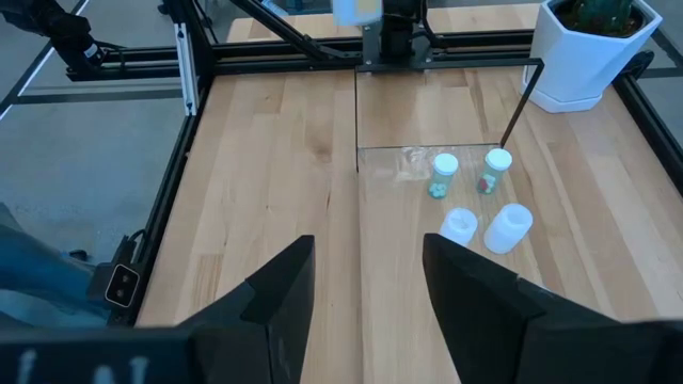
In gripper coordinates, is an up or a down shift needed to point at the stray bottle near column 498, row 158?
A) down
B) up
A
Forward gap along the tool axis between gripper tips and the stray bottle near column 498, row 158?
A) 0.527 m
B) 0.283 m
B
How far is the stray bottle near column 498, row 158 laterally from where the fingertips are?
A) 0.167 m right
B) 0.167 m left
A
